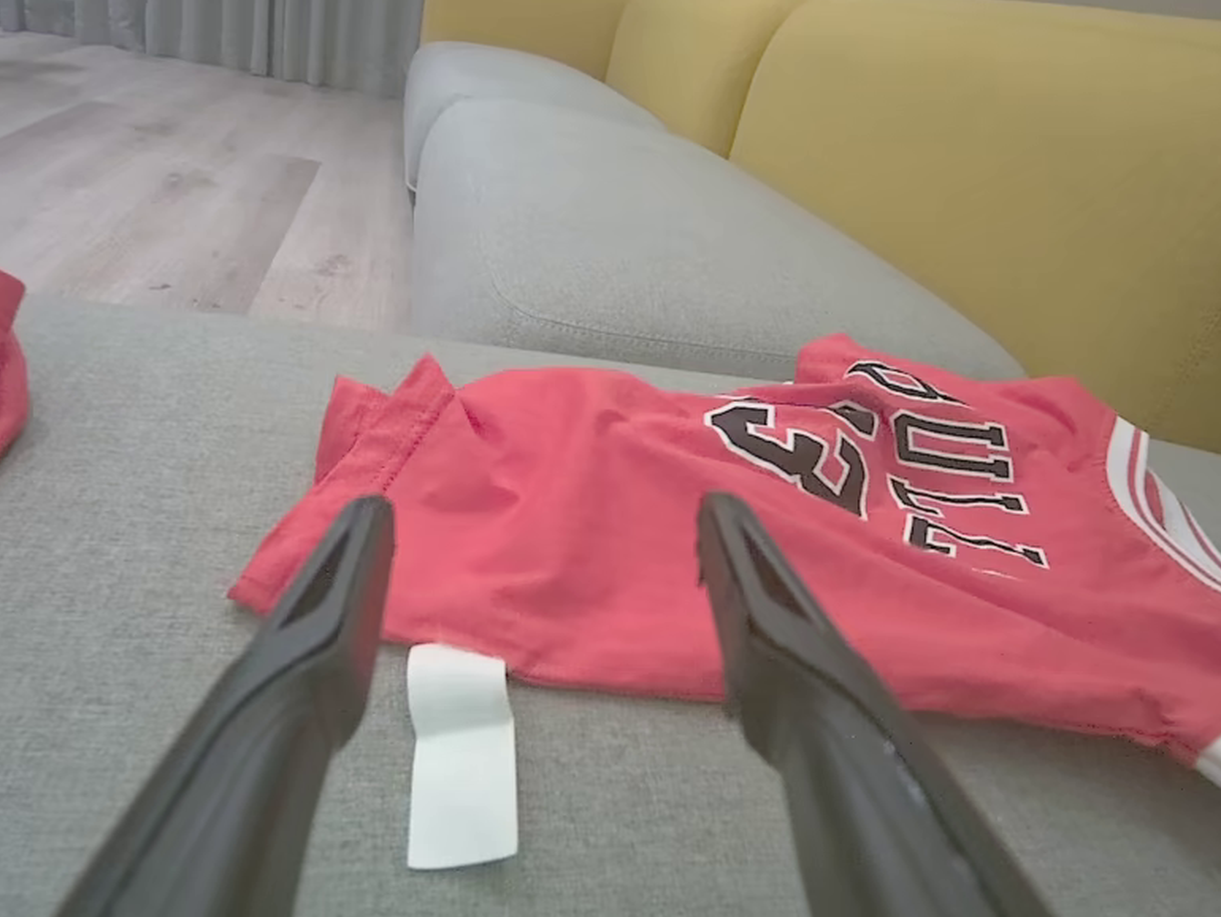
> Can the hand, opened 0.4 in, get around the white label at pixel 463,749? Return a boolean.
false
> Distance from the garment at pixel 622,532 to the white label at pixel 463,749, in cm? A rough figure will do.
9 cm
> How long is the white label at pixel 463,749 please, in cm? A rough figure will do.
5 cm
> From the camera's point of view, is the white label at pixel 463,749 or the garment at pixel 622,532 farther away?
the garment
